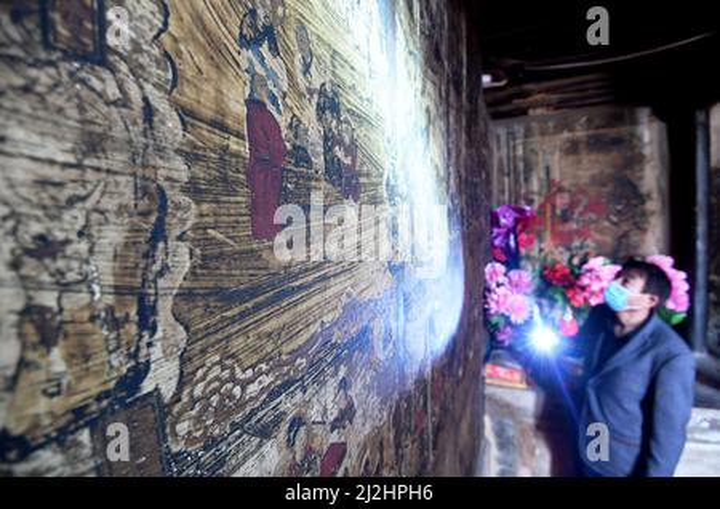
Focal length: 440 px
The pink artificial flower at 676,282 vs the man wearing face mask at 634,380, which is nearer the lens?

the man wearing face mask

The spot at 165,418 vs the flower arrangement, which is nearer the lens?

the spot at 165,418

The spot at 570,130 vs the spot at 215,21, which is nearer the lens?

the spot at 215,21

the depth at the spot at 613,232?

I'd estimate 2.5 m.

